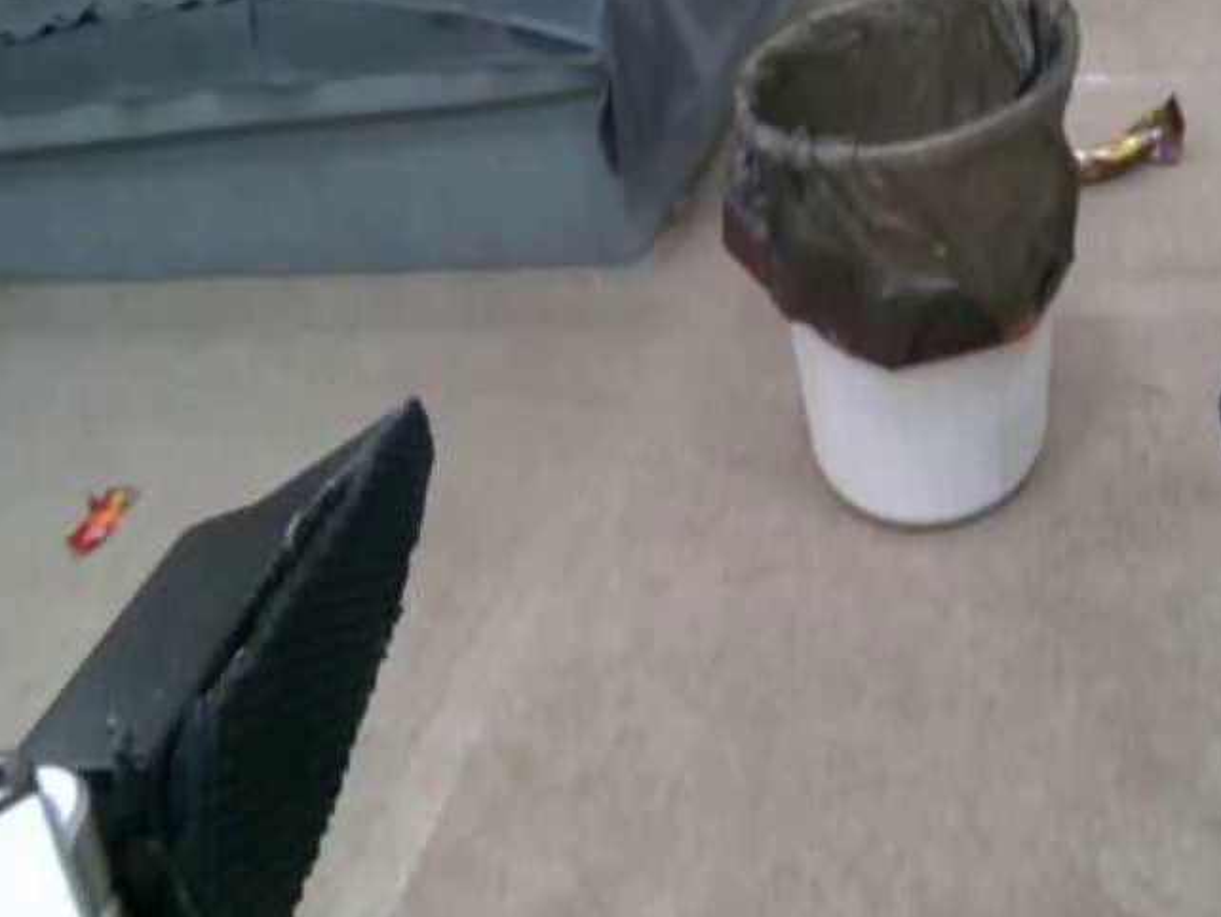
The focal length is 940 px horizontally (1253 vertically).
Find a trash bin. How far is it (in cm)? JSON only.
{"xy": [900, 172], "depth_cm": 56.5}
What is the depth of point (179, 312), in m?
1.226
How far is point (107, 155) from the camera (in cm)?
124.5
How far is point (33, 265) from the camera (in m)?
1.401
